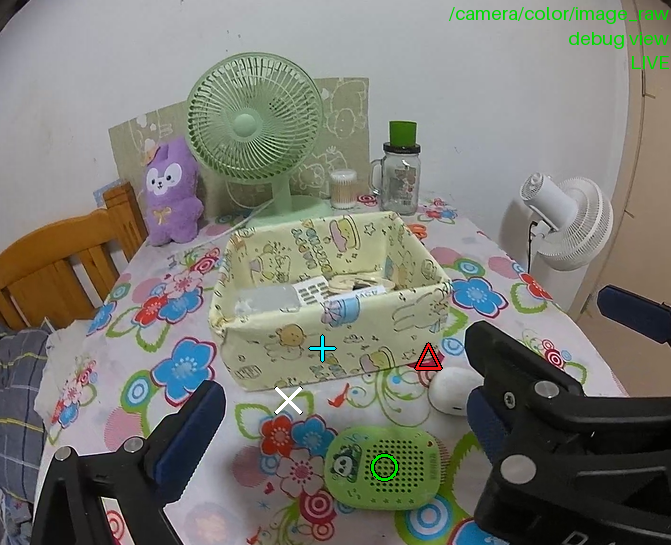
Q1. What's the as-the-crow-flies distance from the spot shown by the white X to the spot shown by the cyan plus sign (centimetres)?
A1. 6.8

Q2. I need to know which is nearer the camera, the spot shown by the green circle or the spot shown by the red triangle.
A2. spot shown by the green circle

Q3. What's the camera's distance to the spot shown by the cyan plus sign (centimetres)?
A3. 23.1

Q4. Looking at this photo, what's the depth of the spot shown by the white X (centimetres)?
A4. 24.9

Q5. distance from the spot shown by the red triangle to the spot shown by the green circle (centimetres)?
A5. 12.0

